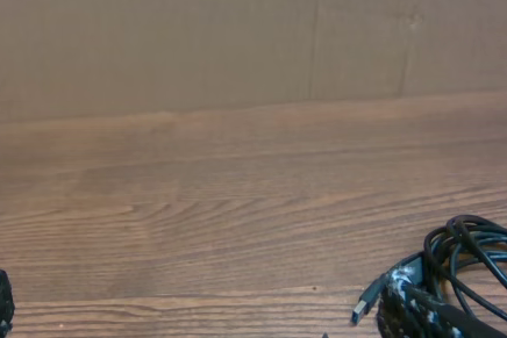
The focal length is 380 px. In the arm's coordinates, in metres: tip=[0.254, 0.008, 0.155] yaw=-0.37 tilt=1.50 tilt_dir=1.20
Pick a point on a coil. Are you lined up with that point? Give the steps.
Coil: pixel (449, 246)
Where the gripper would land if lowered straight down: below the picture
Offset right in the picture ≈ 0.187 m
Offset up in the picture ≈ 0.153 m
Picture right, in the arm's axes = (cos(yaw), sin(yaw)) = (cos(-0.37), sin(-0.37)) = (0.932, -0.362)
Picture up, in the arm's axes = (-sin(yaw), cos(yaw)) = (0.362, 0.932)
Move = offset right · picture right + offset up · picture up = 0.187 · (0.932, -0.362) + 0.153 · (0.362, 0.932) = (0.230, 0.075) m
Target = tip + move = (0.254, 0.008) + (0.230, 0.075) = (0.484, 0.083) m
Distance to move = √(0.230² + 0.075²) = 0.242 m
Lined up (within 0.02 m)? 0.242 ≥ 0.02, so no
